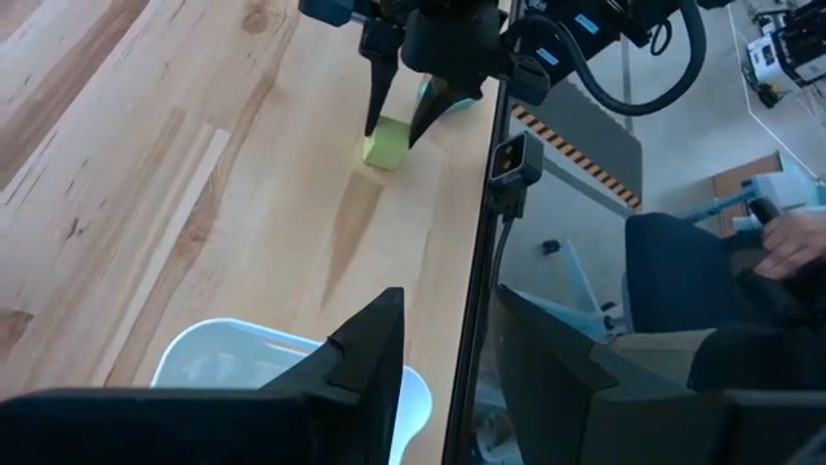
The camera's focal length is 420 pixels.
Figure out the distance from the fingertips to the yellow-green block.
26.2 cm.
